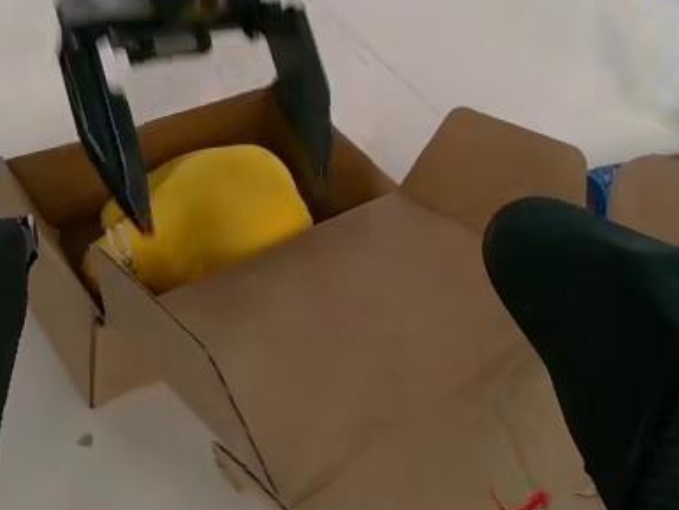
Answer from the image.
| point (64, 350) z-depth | 256 mm |
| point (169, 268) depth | 246 mm |
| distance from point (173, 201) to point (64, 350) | 71 mm |
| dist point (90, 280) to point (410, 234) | 116 mm |
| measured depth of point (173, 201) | 249 mm |
